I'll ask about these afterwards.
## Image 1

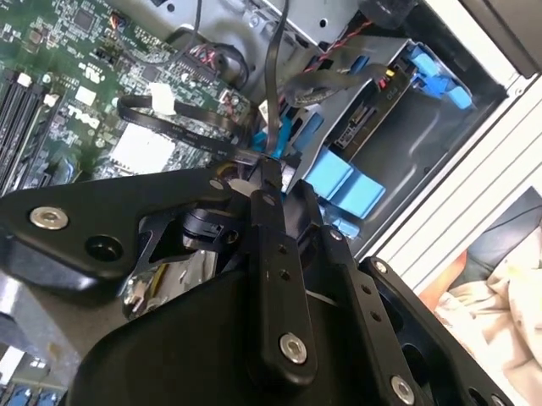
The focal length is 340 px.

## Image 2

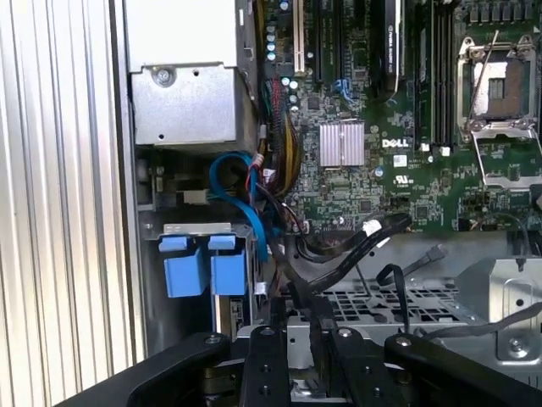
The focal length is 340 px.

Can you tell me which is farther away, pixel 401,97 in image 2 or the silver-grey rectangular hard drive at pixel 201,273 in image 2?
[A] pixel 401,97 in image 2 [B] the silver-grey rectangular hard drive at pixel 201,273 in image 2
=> A
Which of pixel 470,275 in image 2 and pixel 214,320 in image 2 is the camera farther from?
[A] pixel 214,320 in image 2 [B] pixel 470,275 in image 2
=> B
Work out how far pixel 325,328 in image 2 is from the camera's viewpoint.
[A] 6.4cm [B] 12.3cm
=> B
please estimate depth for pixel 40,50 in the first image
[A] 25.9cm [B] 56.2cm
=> A
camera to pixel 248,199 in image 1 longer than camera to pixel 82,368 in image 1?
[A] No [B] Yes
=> B
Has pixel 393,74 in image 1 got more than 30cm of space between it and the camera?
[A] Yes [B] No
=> B
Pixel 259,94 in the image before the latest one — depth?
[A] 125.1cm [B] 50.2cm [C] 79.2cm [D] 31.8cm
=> D
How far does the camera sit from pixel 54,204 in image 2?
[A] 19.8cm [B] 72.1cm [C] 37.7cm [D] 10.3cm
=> C
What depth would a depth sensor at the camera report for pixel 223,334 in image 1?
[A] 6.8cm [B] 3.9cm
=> A
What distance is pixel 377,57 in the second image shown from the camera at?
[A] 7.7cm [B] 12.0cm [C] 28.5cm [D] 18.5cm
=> C
